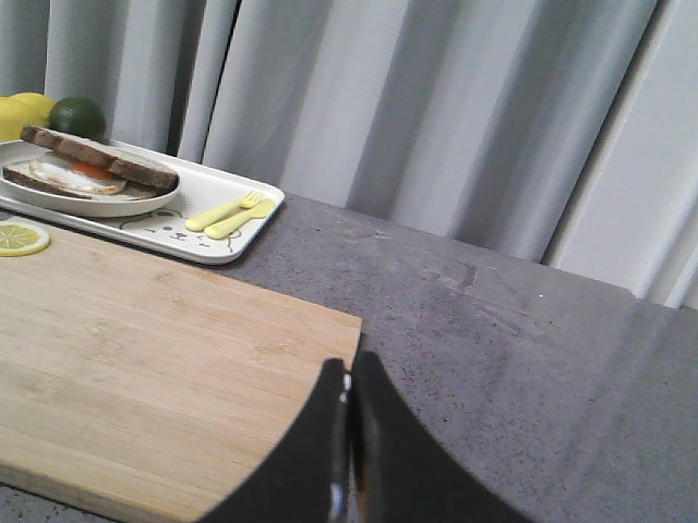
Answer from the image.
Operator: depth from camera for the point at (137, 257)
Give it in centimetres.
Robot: 47.3 cm
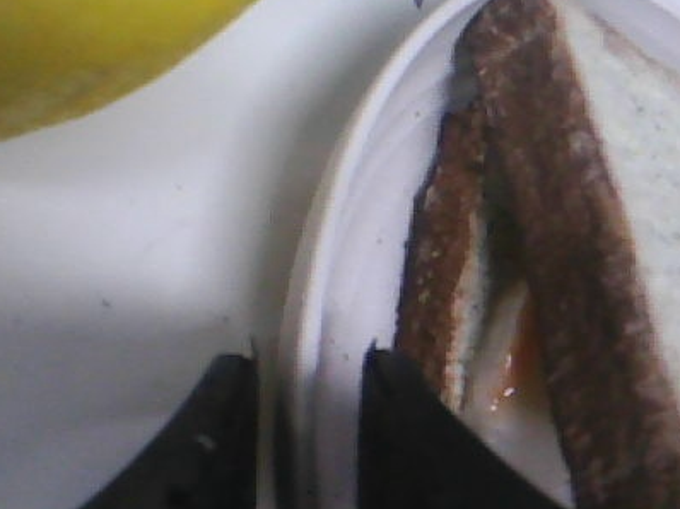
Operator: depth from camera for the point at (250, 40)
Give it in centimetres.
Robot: 15.6 cm
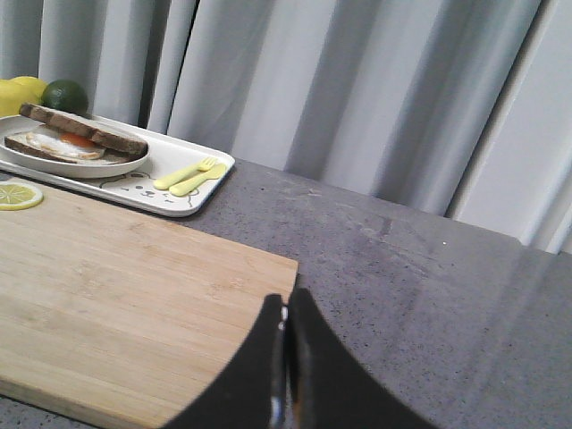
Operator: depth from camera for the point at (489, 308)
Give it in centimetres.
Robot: 52.3 cm
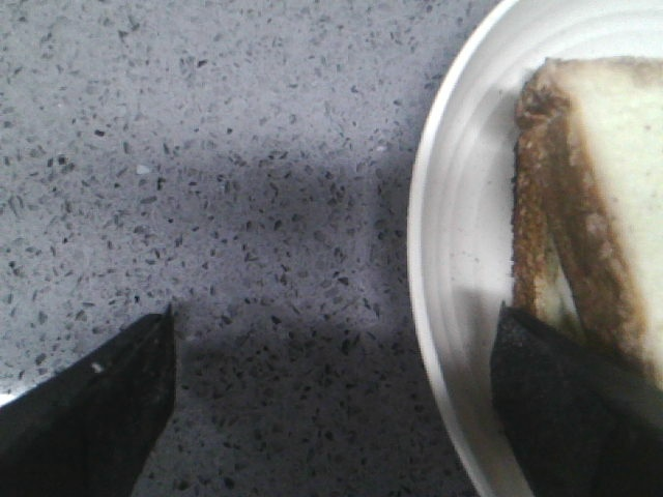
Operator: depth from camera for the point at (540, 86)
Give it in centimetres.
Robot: 11.9 cm
